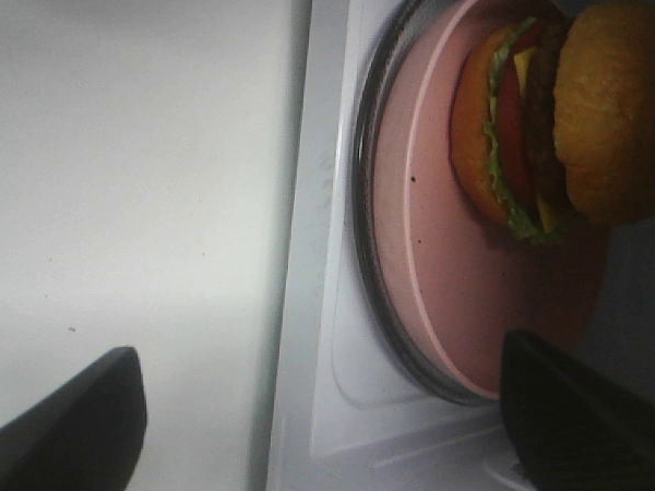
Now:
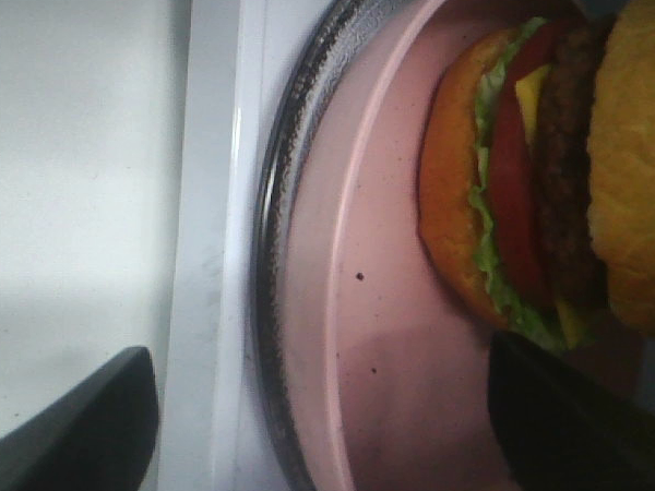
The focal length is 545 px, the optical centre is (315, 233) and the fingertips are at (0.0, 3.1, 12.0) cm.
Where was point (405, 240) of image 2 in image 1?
[441, 162]
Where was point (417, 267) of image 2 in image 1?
[447, 180]
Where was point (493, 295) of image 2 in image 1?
[497, 191]
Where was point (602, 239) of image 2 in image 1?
[561, 148]
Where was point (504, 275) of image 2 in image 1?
[505, 182]
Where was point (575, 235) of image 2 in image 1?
[546, 148]
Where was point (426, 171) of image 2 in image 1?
[456, 115]
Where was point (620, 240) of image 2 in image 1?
[571, 148]
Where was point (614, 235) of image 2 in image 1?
[568, 144]
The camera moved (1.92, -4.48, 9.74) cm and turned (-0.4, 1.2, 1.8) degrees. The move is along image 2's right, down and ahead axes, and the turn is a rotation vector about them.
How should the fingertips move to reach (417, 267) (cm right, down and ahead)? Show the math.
In image 1: (447, 180)
Lens distortion: small
With the camera's turn undone = (447, 180) rotated by (0.4, -1.2, -1.8) degrees = (433, 172)
Disparity in y = 172 - 267 = -95 px
Pixels from centre = 172 - 233 = -61 px
Depth = (focal length * move down - pixels from centre * move ahead) / disparity = (545 * (-4.48) - (-61) * 9.74) / (-95) = (-2441.6 - (-594.14)) / (-95) = -1847.46 / (-95) = 19.4 cm
Right of the camera = (x - centre x) * depth / focal length = (417 - 315) * 19.4 / 545 = 3.6 cm
Down from the camera = (y - centre y) * depth / focal length = (267 - 233) * 19.4 / 545 = 1.2 cm
Offset = (right, down, depth) - fingertips = (3.6, 1.2, 19.4) - (0.0, 3.1, 12.0) = (3.6, -1.9, 7.4) cm
Between the fingers? no
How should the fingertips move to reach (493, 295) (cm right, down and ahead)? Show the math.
In image 1: (497, 191)
Lens distortion: small
With the camera's turn undone = (497, 191) rotated by (0.4, -1.2, -1.8) degrees = (483, 182)
Disparity in y = 182 - 295 = -113 px
Pixels from centre = 182 - 233 = -51 px
Depth = (focal length * move down - pixels from centre * move ahead) / disparity = (545 * (-4.48) - (-51) * 9.74) / (-113) = (-2441.6 - (-496.74)) / (-113) = -1944.86 / (-113) = 17.2 cm
Right of the camera = (x - centre x) * depth / focal length = (493 - 315) * 17.2 / 545 = 5.6 cm
Down from the camera = (y - centre y) * depth / focal length = (295 - 233) * 17.2 / 545 = 2.0 cm
Offset = (right, down, depth) - fingertips = (5.6, 2.0, 17.2) - (0.0, 3.1, 12.0) = (5.6, -1.1, 5.2) cm
Between the fingers? no
